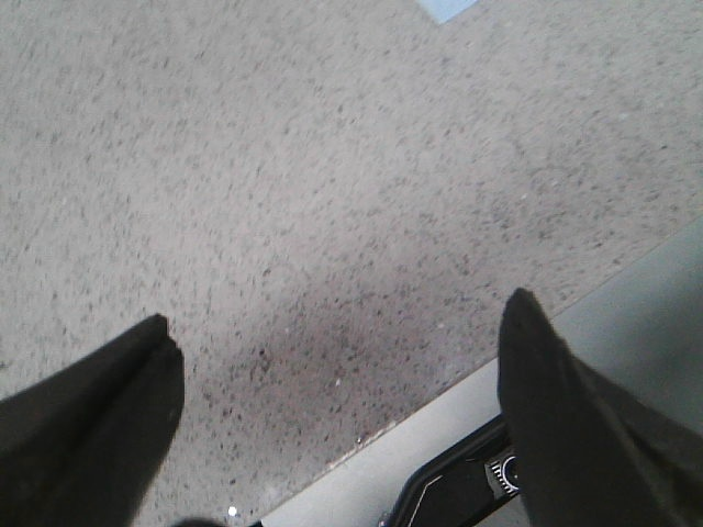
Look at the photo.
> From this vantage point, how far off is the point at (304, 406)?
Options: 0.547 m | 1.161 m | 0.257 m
0.257 m
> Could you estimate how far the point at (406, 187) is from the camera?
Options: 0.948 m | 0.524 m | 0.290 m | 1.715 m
0.290 m
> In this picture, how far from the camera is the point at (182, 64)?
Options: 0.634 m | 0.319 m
0.319 m
